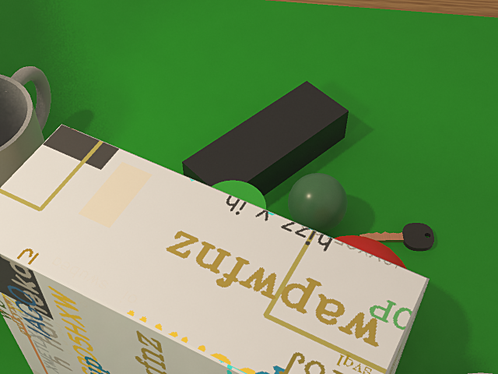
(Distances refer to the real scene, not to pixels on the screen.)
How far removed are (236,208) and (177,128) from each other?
0.977 feet

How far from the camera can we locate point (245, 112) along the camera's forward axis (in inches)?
22.13

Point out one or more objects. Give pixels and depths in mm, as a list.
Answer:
- block (272, 142): 504 mm
- key (408, 237): 483 mm

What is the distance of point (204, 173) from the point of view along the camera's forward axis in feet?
1.593

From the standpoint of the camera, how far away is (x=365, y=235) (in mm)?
485

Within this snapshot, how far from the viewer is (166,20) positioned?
634 mm

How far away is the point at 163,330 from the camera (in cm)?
23.1

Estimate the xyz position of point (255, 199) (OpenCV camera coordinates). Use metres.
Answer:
(0.003, 0.006, 0.322)

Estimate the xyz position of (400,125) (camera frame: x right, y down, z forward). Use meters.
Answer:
(0.116, -0.047, 0.553)

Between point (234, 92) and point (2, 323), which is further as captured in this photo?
point (234, 92)

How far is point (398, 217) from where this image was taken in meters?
0.498

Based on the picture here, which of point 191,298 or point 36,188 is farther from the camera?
point 36,188

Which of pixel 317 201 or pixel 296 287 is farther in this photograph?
pixel 317 201

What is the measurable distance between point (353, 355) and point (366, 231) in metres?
0.270

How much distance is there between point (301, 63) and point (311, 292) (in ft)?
1.262

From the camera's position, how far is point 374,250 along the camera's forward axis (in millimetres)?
405

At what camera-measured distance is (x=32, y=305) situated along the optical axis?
27.4 cm

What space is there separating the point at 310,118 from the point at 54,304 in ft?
0.970
